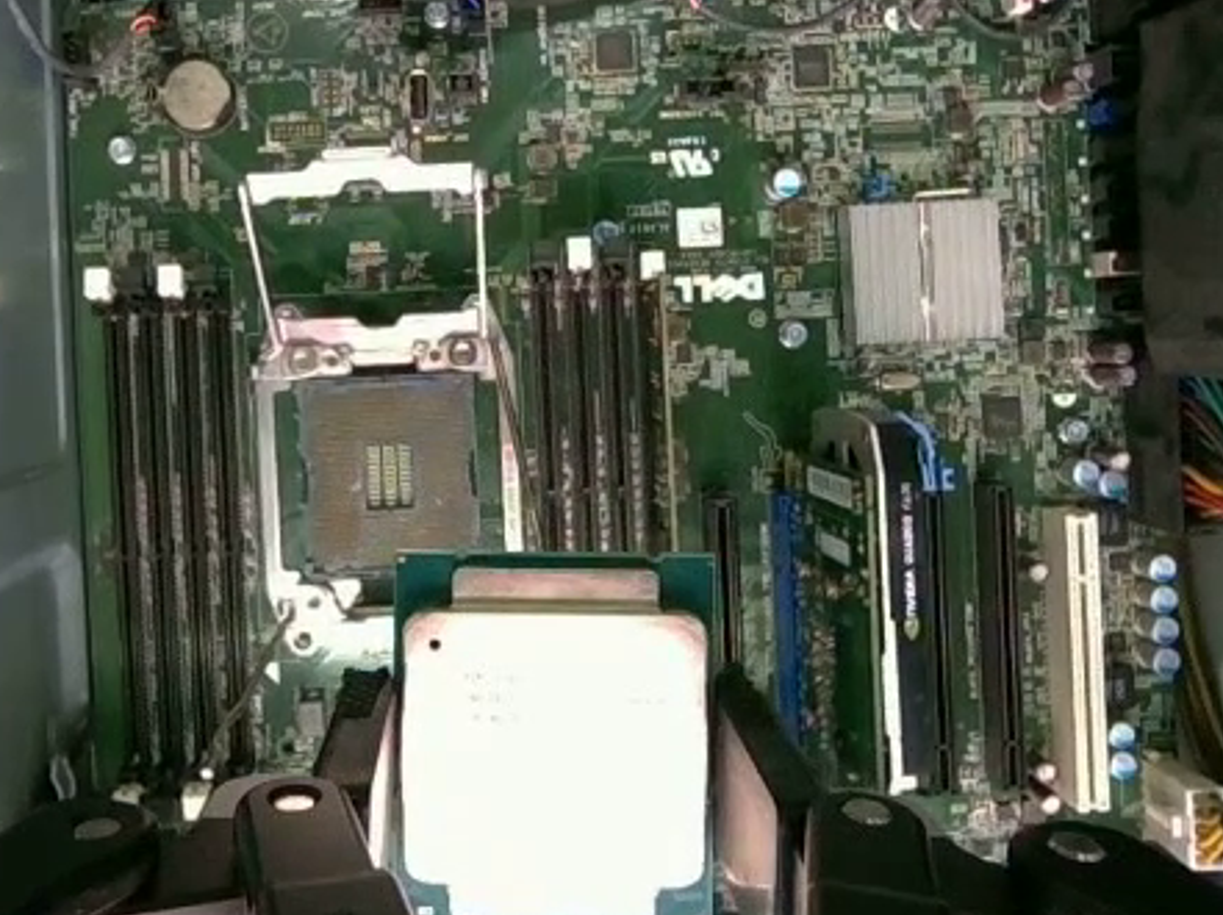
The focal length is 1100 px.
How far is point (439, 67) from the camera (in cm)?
32.3
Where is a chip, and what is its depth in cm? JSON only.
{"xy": [617, 51], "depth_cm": 32.4}
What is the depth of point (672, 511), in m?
0.32
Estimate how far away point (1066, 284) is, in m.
0.33
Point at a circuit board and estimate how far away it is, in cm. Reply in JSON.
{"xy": [733, 231], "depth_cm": 32.4}
